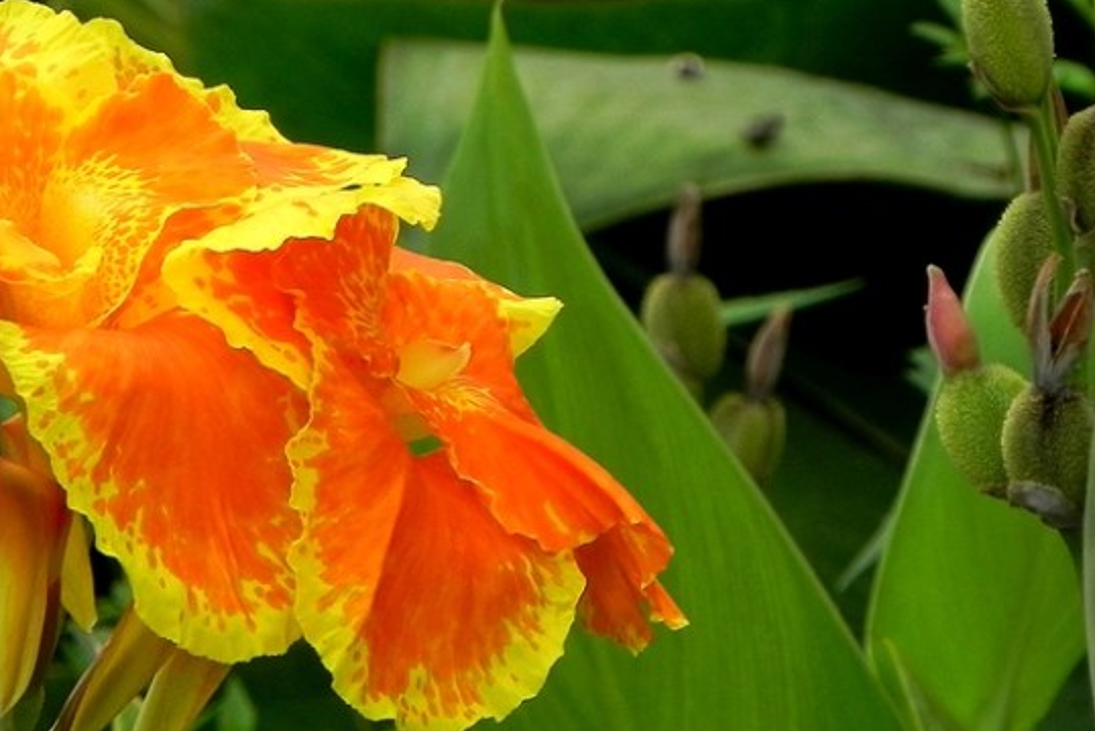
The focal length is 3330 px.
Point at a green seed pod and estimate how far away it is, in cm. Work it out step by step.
Position in the image: (1049, 453)
Opposite edges: (1047, 391), (1051, 526)
Apparent span = √((1051 − 1047)² + (526 − 391)²) = 135 px
True span ≈ 1.8 cm
Distance from the camera = focal length × true span / apparent span = 3330 × 1.8 / 135 = 44.4 cm
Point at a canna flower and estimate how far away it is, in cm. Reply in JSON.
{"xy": [182, 367], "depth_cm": 41.4}
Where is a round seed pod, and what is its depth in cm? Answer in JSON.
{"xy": [1008, 35], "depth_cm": 46.4}
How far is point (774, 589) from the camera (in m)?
0.547
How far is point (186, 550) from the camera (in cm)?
40.5
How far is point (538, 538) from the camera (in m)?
0.426
